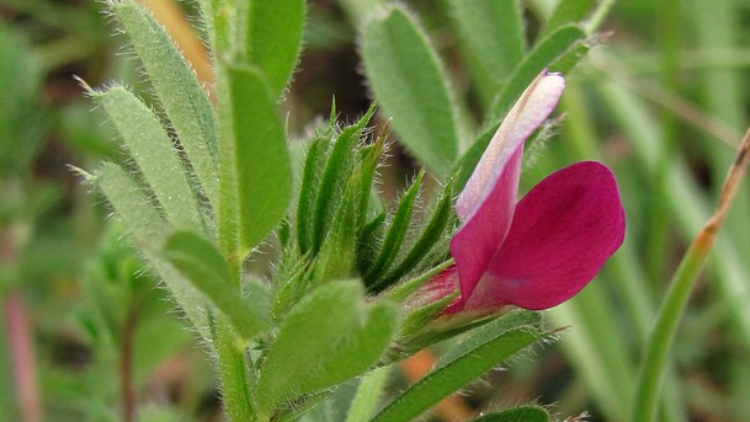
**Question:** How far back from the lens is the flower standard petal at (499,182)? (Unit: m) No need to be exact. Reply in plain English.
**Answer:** The range from the camera to the flower standard petal at (499,182) is 0.10 metres.

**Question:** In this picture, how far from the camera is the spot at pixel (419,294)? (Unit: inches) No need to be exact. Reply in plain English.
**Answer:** The z-distance from the camera to the spot at pixel (419,294) is 4 inches.

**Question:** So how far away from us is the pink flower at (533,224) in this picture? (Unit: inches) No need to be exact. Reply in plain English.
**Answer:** Looking through the camera, the pink flower at (533,224) is about 4 inches away.

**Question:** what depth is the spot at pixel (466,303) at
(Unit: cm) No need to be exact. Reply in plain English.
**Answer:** Relative to the camera, the spot at pixel (466,303) sits at a depth of 10 centimetres.

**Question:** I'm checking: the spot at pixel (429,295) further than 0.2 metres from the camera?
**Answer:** No.

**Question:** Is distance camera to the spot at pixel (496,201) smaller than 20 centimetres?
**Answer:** Yes.

